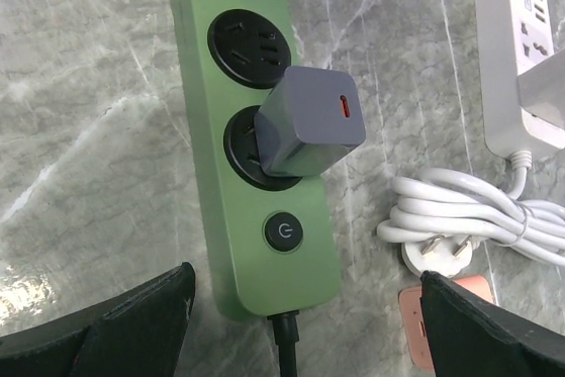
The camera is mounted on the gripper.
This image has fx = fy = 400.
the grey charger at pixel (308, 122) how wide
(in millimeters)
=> 42
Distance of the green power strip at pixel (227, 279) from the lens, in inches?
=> 5.9
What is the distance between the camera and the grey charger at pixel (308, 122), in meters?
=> 0.129
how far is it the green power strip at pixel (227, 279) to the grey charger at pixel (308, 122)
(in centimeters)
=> 6.5
